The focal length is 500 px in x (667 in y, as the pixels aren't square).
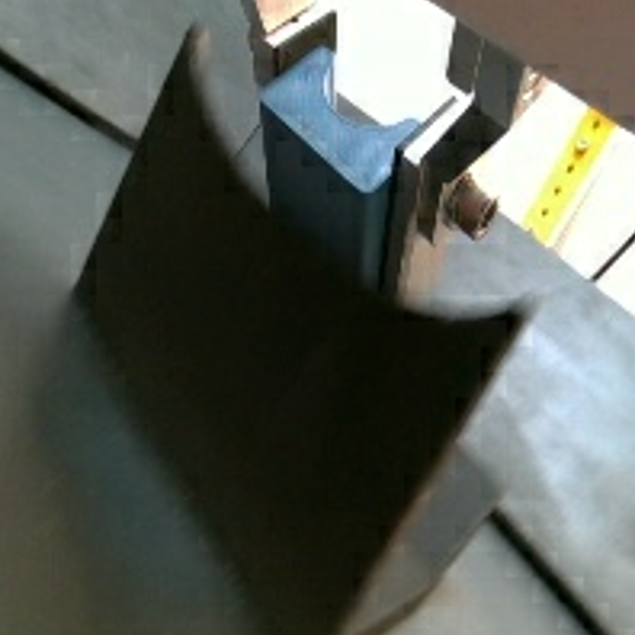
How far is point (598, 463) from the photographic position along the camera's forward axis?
0.317 m

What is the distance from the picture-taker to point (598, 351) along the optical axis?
369 millimetres

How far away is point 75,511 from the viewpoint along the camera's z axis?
100 mm

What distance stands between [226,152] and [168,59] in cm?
32.5

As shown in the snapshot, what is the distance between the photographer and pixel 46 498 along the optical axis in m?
0.097

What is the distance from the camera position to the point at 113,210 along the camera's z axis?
6.29 inches

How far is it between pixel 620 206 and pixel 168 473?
0.529 m

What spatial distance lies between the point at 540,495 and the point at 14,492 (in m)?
0.291

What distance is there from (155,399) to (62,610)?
6.0 cm

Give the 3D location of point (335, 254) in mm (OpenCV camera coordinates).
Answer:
(4, -12, 124)

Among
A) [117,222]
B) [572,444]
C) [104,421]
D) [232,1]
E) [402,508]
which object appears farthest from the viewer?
[232,1]

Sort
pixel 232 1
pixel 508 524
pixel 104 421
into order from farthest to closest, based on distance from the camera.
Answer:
pixel 232 1
pixel 508 524
pixel 104 421

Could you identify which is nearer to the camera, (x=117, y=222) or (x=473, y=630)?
(x=117, y=222)

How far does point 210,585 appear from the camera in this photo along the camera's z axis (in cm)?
11.0

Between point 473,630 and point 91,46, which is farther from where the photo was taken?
point 91,46

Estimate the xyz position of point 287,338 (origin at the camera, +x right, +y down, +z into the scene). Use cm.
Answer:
(-0.7, 0.4, 11.9)

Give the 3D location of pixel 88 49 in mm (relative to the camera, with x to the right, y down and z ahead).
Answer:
(-162, -142, 353)

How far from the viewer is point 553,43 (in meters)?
0.065

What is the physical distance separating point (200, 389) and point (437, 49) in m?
0.630

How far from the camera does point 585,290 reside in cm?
40.7

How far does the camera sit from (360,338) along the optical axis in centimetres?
10.9

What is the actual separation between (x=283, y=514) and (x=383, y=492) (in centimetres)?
2.5

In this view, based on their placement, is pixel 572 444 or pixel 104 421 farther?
pixel 572 444
